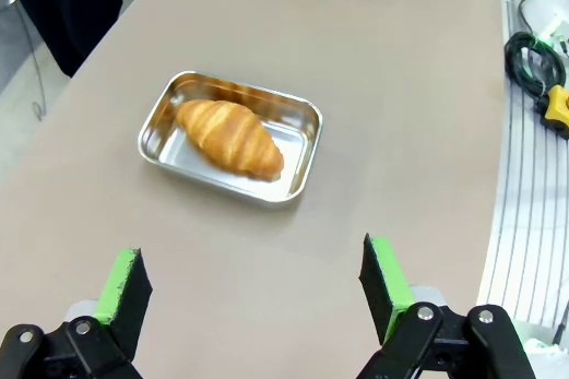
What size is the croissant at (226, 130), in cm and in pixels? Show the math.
Actual size ≈ 13.0 cm
Endpoints: (196, 100), (275, 179)
Apparent size = √((275 − 196)² + (179 − 100)²) = 112 px
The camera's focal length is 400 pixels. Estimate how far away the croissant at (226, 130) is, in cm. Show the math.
Depth = focal length × actual size ÷ apparent size = 400 × 13.0 ÷ 112 = 46.4 cm
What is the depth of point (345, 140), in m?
0.476
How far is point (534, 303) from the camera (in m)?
0.476
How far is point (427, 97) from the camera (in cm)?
50.6
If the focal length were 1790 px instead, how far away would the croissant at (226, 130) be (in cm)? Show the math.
Depth = focal length × actual size ÷ apparent size = 1790 × 13.0 ÷ 112 = 207.8 cm
